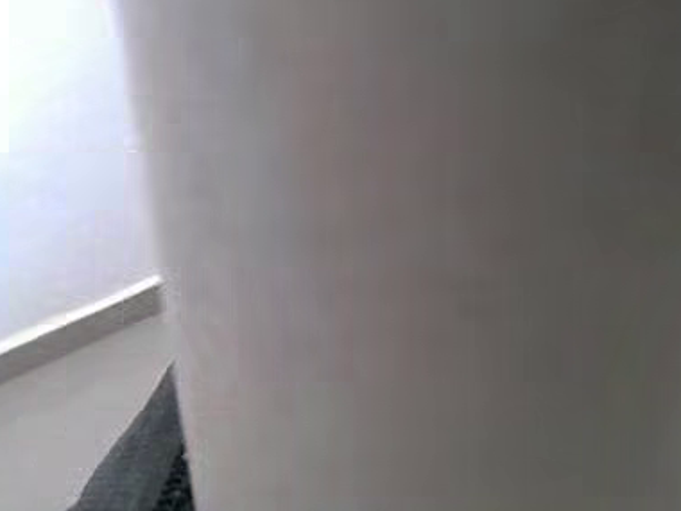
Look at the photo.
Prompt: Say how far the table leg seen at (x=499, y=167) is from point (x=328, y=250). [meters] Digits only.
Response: 0.012

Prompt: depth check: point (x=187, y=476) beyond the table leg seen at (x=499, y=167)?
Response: yes

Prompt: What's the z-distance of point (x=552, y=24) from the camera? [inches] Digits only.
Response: 1.5

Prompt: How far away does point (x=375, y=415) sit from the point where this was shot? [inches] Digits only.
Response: 2.0

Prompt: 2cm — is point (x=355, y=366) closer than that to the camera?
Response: no

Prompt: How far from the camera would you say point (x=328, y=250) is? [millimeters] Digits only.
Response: 46

